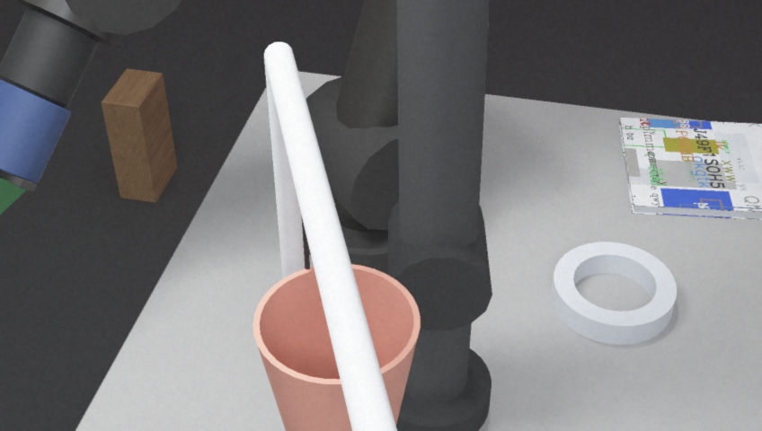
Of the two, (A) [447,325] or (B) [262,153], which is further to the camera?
(B) [262,153]

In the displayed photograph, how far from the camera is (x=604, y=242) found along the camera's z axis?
1.02 metres

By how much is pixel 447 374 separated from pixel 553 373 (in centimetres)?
13.4

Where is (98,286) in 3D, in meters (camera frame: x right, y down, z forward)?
(-0.621, 0.157, 2.329)

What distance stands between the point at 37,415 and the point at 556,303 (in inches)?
54.89

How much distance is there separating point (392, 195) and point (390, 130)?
0.06 m

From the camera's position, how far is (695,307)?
3.244 feet

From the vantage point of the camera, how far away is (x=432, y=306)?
768mm

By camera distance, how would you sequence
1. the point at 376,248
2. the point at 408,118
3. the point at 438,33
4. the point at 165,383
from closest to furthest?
the point at 438,33
the point at 408,118
the point at 165,383
the point at 376,248

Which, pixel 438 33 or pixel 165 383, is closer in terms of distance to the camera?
pixel 438 33

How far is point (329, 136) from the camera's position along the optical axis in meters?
0.97

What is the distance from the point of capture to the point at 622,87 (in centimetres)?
293.4

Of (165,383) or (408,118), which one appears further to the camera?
(165,383)

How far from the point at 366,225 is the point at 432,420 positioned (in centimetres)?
21.1

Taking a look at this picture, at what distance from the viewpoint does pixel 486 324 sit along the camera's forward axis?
0.97 m

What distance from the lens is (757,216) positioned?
3.556 ft

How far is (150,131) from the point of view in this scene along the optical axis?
245.2 centimetres

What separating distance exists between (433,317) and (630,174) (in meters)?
0.43

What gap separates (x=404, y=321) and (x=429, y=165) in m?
0.20

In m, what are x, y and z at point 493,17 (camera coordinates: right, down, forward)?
(0.344, -0.604, 3.230)

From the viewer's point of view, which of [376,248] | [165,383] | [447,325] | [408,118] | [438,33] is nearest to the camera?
[438,33]

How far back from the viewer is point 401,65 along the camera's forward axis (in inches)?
26.47

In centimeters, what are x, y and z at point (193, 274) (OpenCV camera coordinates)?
(-18.1, 5.7, 102.4)
